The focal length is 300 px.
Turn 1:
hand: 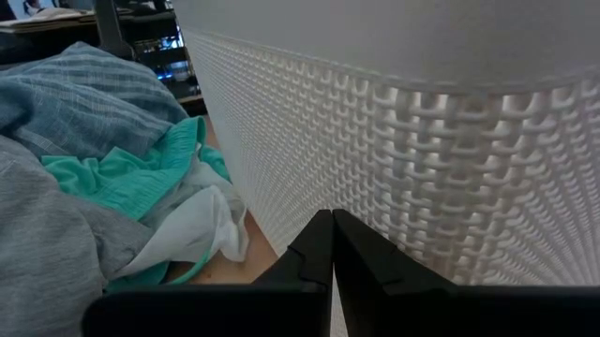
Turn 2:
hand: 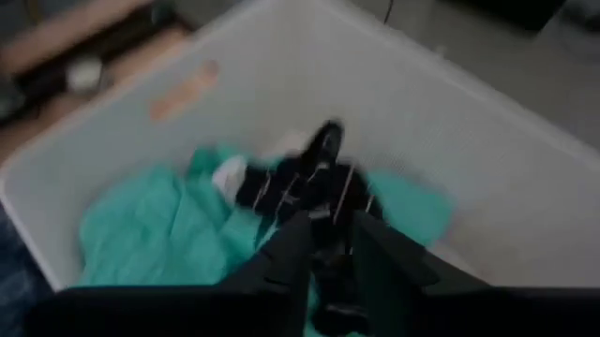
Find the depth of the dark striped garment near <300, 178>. About 251 millimeters.
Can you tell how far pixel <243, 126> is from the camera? About 364 millimeters.
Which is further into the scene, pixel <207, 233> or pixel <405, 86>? Pixel <405, 86>.
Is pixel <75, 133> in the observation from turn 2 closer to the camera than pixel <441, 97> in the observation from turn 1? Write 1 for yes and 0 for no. 0
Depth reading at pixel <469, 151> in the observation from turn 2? About 290 millimeters.
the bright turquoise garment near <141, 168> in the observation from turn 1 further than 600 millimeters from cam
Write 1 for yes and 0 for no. 0
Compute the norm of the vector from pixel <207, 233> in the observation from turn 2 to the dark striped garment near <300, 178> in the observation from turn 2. About 84 millimeters.
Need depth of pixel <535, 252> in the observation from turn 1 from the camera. About 96 millimeters.
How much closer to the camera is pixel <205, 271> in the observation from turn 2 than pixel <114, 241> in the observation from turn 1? 34 millimeters.
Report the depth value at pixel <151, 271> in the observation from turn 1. About 278 millimeters.
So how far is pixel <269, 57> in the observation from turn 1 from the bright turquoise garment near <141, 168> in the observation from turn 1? About 259 millimeters.
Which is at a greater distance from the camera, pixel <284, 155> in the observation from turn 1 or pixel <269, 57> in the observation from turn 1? Pixel <284, 155> in the observation from turn 1.
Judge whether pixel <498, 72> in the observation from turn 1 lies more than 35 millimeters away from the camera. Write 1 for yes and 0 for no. 1
